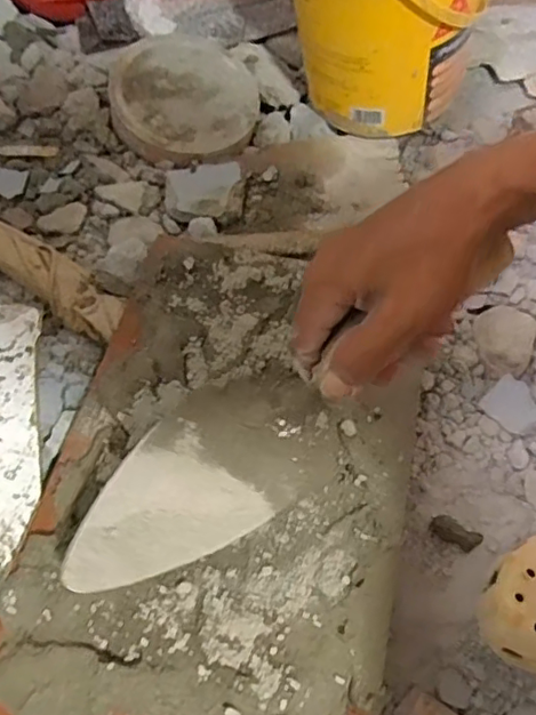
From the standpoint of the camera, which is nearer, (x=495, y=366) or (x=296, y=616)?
(x=296, y=616)

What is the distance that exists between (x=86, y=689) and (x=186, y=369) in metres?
0.236

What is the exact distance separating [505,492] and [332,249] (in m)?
0.316

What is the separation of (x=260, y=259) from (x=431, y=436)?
0.217 meters

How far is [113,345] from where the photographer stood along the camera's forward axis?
1.755 ft

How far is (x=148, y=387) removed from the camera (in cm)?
49.8

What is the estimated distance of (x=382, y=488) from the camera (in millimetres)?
461

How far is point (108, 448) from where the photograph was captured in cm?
46.7

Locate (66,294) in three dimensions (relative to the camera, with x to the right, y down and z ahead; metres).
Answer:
(-0.168, -0.052, 0.558)

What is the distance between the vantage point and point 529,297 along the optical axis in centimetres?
62.9

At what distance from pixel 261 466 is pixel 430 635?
0.224 metres

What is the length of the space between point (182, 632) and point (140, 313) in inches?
10.16

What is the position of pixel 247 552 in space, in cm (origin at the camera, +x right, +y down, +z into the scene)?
(-1.3, 13.1, 43.1)

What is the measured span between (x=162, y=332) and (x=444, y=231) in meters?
0.274

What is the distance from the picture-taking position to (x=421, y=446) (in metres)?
0.558

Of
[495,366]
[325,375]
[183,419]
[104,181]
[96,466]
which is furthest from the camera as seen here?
[104,181]

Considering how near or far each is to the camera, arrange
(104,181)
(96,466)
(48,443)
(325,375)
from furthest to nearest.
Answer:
(104,181)
(48,443)
(96,466)
(325,375)

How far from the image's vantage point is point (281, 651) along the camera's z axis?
0.391m

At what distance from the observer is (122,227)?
0.634 m

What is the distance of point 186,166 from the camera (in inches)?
26.81

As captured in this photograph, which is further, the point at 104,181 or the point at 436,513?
the point at 104,181

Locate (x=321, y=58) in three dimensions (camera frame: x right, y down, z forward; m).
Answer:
(0.052, -0.283, 0.641)

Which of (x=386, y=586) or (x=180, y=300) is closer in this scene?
(x=386, y=586)
